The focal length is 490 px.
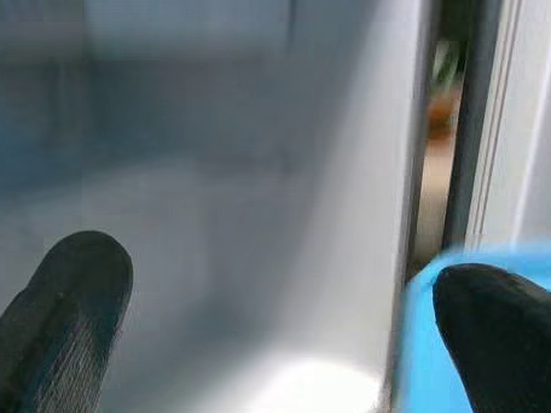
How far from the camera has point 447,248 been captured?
381 millimetres

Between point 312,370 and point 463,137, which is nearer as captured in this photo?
point 463,137

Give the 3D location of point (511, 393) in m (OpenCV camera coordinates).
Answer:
(0.037, 0.030, 0.078)

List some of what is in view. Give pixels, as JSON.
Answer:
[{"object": "blue lid", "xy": [454, 390]}]

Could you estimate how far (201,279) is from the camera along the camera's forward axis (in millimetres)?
486

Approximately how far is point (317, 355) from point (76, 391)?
403 millimetres

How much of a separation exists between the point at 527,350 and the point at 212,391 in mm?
373

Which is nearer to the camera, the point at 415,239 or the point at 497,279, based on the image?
the point at 497,279

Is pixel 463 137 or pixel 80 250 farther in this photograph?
pixel 463 137

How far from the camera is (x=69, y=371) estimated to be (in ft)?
0.217

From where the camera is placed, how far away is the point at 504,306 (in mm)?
82

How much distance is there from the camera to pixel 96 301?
0.078 m

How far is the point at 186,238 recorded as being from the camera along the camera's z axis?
1.504 feet

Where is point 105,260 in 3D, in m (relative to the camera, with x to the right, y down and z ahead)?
(-0.031, 0.010, 0.088)

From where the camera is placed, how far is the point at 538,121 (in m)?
0.329

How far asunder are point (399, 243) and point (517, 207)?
8.8cm

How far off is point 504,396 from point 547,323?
15mm

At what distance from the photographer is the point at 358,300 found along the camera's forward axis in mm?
424
